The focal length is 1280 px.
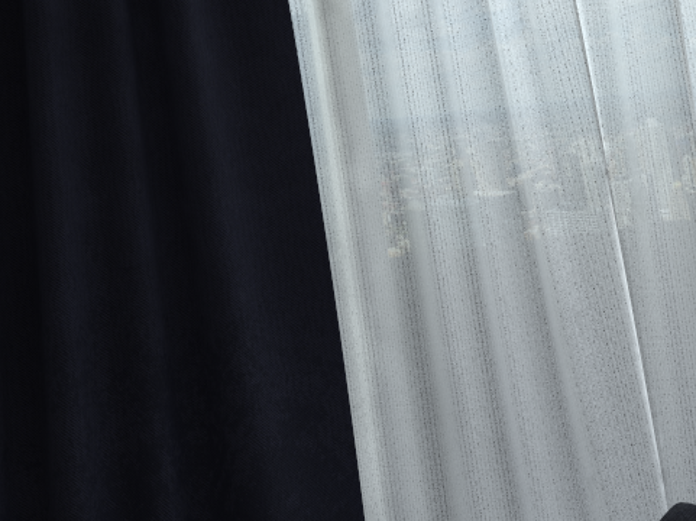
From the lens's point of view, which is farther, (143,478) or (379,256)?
(379,256)

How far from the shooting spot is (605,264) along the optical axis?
103 inches

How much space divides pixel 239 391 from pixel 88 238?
0.39 m

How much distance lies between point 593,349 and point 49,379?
105 cm

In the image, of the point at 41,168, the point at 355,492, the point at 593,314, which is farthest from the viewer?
the point at 593,314

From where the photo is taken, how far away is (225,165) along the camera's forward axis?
2.39 metres

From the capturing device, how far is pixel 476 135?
260 centimetres

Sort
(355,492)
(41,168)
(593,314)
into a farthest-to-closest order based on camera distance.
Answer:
(593,314)
(355,492)
(41,168)

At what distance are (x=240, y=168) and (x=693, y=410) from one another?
1.01 m

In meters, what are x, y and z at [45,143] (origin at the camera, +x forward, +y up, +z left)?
(2.29, 0.21, 0.55)

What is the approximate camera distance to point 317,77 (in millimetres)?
2523

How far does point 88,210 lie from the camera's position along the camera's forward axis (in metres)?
2.35

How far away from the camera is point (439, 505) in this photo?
2490mm

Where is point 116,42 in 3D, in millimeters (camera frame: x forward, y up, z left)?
(2352, 406, 434)

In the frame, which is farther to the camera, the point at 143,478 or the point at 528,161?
the point at 528,161

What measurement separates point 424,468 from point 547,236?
0.52 metres

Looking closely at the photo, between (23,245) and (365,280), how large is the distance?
666mm

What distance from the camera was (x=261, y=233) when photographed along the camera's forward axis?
2.42 metres

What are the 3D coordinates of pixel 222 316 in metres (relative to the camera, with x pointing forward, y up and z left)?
(2.36, -0.10, 0.23)

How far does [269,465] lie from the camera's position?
236 cm

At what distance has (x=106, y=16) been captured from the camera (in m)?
2.35

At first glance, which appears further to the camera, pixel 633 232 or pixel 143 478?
pixel 633 232

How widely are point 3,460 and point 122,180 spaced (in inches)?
21.3
